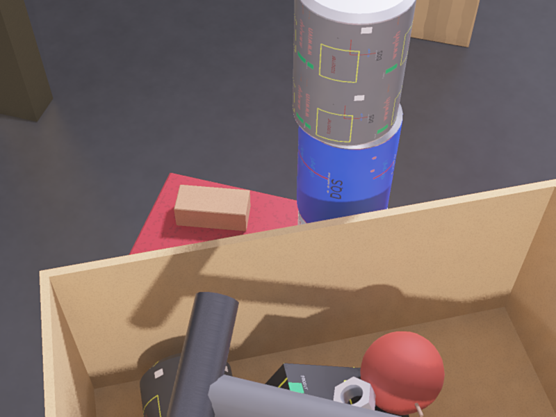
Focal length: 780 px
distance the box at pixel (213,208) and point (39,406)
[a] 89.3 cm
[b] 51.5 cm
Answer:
a
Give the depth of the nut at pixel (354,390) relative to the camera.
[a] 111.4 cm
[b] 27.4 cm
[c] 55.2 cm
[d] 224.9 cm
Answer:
c
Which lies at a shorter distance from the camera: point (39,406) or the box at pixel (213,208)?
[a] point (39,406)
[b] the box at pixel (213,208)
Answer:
b
